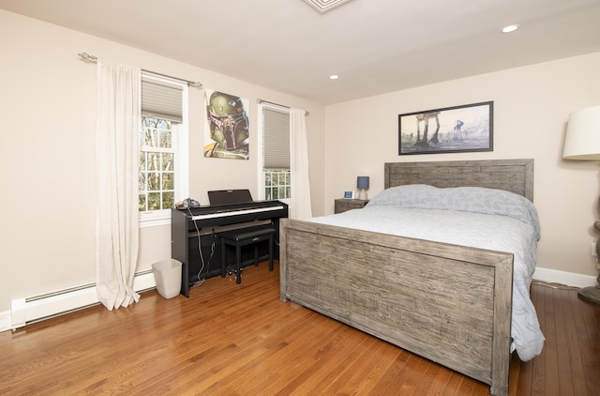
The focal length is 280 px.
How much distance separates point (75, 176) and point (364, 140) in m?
3.82

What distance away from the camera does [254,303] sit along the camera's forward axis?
2.63 meters

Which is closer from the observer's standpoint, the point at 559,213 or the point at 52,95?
the point at 52,95

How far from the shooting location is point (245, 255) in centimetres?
371

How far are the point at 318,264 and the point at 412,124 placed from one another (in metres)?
2.81

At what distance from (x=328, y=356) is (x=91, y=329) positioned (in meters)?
1.86

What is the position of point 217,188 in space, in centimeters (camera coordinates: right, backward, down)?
(-105, -353, -12)

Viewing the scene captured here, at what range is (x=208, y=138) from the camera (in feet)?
11.2

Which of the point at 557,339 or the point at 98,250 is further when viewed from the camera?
the point at 98,250

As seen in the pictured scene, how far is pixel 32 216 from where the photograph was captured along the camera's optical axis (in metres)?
2.32

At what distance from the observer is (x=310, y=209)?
15.2 feet

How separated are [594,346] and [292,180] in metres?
3.53

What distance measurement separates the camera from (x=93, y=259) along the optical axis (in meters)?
2.64

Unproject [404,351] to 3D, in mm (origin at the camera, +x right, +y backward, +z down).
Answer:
(714, -1915, 1047)

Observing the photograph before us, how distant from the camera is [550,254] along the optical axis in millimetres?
3215

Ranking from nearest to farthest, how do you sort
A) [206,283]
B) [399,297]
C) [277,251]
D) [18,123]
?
[399,297] < [18,123] < [206,283] < [277,251]

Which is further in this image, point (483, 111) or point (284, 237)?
point (483, 111)

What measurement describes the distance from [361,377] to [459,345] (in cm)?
61

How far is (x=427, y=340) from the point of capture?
1774mm

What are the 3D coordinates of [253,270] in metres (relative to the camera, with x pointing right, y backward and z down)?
(-0.59, -3.56, 0.92)

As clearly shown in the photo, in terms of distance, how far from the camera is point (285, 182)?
4512 millimetres

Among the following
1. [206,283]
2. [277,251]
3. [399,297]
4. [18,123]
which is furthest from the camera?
[277,251]

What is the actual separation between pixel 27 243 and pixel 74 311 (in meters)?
0.69
